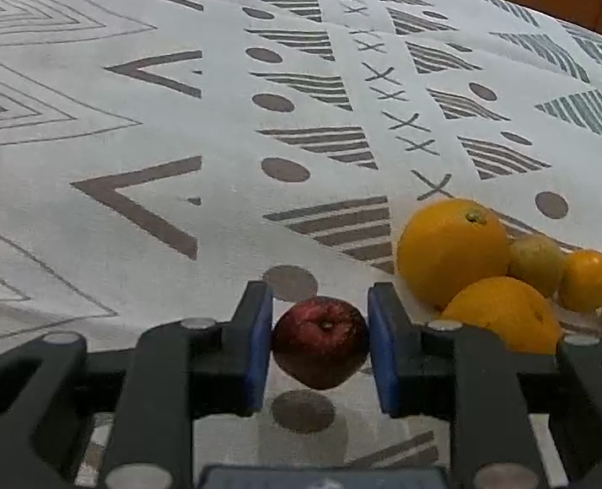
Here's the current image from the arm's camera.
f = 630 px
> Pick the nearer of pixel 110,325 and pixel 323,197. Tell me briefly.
Pixel 110,325 is in front.
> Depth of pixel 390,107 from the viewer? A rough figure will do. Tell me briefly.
Close to 12 inches.
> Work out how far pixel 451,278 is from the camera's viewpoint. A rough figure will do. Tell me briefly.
Estimated at 8 inches.
